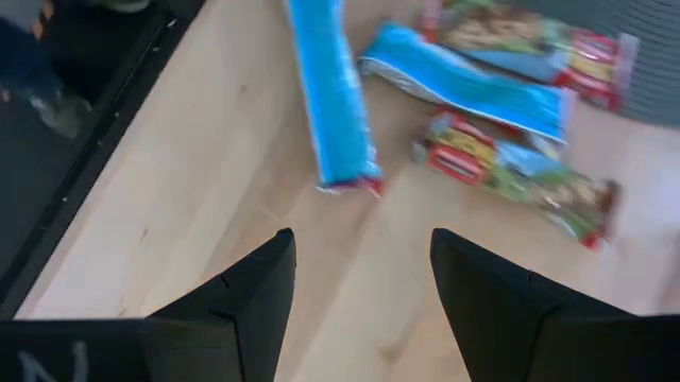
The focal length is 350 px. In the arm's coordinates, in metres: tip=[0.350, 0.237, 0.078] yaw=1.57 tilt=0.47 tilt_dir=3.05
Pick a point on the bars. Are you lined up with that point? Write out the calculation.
Bars: at (346, 151)
Where the gripper would land: (350, 237)
Error right in the picture ~ -0.003 m
Error up in the picture ~ 0.044 m
Picture right, in the arm's axes = (cos(yaw), sin(yaw)) = (cos(1.57), sin(1.57)) = (0.001, 1.000)
Picture up, in the arm's axes = (-sin(yaw), cos(yaw)) = (-1.000, 0.001)
Move = error right * picture right + error up * picture up = -0.003 * (0.001, 1.000) + 0.044 * (-1.000, 0.001) = (-0.044, -0.003) m
Goal = tip + move = (0.350, 0.237) + (-0.044, -0.003) = (0.306, 0.234) m
Length of the move = sqrt((-0.044)**2 + (-0.003)**2) = 0.044 m
Lined up (within 0.02 m)? 0.044 >= 0.02, so no
